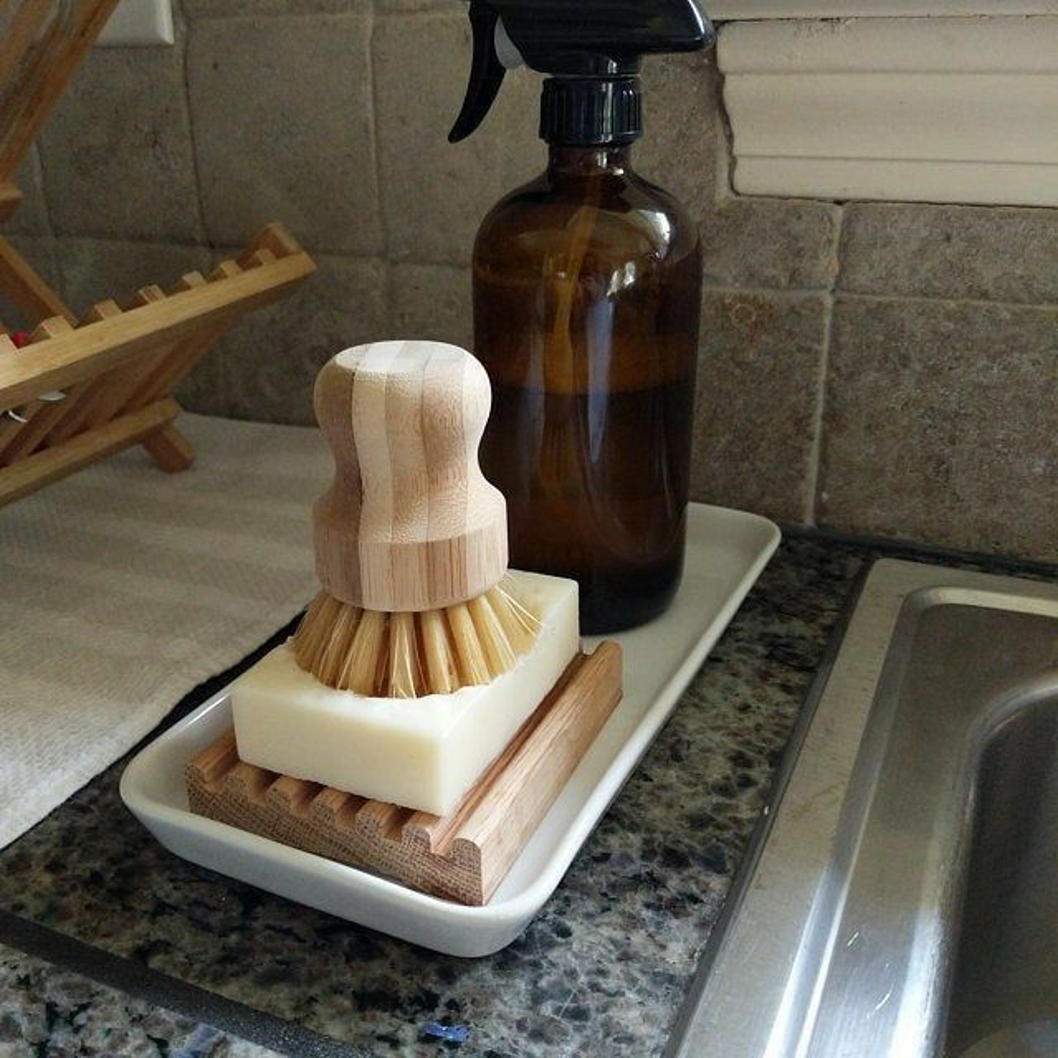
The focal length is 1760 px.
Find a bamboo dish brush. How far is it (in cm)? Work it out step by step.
Position in the image: (410, 531)
Edge pixels: (400, 343), (417, 696)
Apparent size = √((417 - 400)² + (696 - 343)²) = 353 px
Physical size ≈ 9.2 cm
Distance = focal length × physical size / apparent size = 1760 × 9.2 / 353 = 45.9 cm
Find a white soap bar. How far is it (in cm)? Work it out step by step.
Position in the image: (400, 728)
Edge pixels: (242, 757), (579, 648)
Apparent size = √((579 - 242)² + (757 - 648)²) = 354 px
Physical size ≈ 9.3 cm
Distance = focal length × physical size / apparent size = 1760 × 9.3 / 354 = 46.2 cm
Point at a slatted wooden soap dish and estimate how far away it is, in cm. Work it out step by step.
Position in the image: (410, 834)
Edge pixels: (192, 810), (605, 721)
Apparent size = √((605 - 192)² + (810 - 721)²) = 422 px
Physical size ≈ 11.2 cm
Distance = focal length × physical size / apparent size = 1760 × 11.2 / 422 = 46.7 cm
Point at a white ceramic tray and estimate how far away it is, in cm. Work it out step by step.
Position in the image: (557, 832)
Edge pixels: (220, 872), (776, 544)
Apparent size = √((776 - 220)² + (872 - 544)²) = 646 px
Physical size ≈ 18.2 cm
Distance = focal length × physical size / apparent size = 1760 × 18.2 / 646 = 49.6 cm
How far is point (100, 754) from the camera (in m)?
0.529
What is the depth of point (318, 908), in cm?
46.8
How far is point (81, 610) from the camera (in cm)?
61.9
